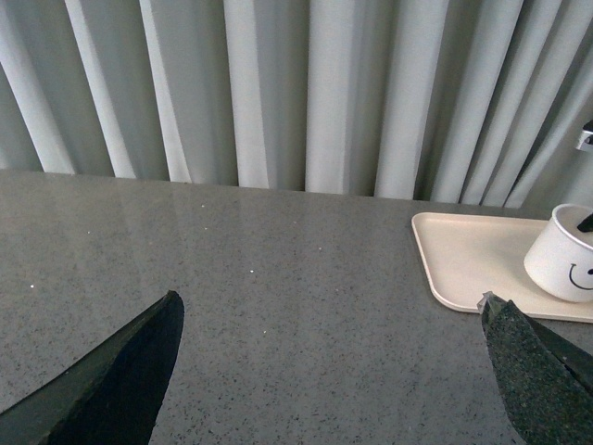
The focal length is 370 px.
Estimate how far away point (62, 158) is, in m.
0.729
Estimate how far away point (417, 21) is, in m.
0.511
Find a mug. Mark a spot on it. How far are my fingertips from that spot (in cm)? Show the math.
Where the fingertips would meet: at (328, 306), depth ≈ 10.2 cm
Mug: at (559, 260), depth ≈ 40.9 cm
Forward = object depth − fingertip depth = 40.9 − 10.2 = 30.7 cm
Right of the fingertips ≈ 28.5 cm
Down from the fingertips ≈ 1.4 cm
Straight-line distance = √(forward² + right² + down²) = √(30.7² + 28.5² + 1.4²) = 41.9 cm
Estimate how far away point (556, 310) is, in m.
0.431
